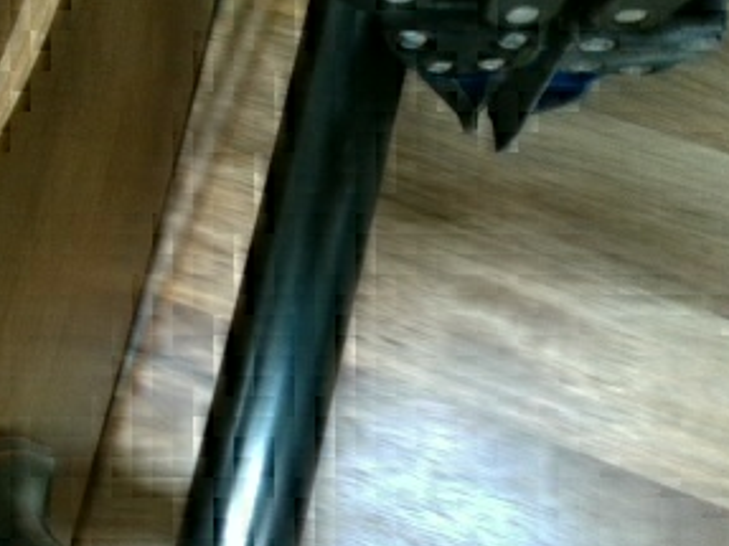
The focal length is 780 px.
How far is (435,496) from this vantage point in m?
0.20

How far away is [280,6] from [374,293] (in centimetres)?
8.7

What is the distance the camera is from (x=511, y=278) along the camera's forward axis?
0.689 ft

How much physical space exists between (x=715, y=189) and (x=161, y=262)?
150 millimetres

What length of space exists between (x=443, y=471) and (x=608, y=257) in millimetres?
71

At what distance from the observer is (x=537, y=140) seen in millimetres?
216

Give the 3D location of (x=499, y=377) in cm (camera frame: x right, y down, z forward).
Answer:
(3.5, 2.7, 20.6)

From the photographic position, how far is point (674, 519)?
198 mm

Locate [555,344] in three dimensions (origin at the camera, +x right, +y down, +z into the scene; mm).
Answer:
(50, 19, 207)

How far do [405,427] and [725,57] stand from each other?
13.3 centimetres

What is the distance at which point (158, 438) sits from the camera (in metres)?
0.21

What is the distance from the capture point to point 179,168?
21.8 cm

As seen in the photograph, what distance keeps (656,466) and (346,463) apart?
3.07 inches

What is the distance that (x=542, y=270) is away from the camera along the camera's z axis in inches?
8.26

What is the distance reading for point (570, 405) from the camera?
204 mm

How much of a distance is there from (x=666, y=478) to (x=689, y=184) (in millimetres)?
77

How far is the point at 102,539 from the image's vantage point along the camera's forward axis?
20.2 centimetres

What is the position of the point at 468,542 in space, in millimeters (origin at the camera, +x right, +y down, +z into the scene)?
(26, 68, 199)
